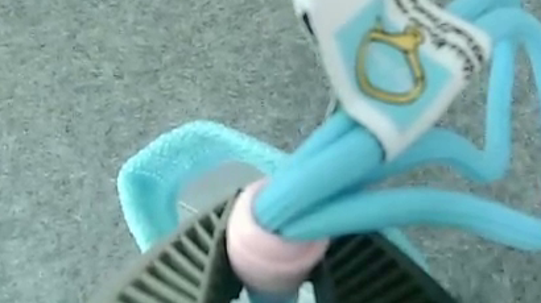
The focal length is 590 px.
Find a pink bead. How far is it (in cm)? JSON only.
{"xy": [269, 264], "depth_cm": 10.4}
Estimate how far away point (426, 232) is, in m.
0.285
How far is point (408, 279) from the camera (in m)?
0.099
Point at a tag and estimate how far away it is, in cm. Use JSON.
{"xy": [399, 57], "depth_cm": 9.6}
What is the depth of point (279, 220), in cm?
10.0
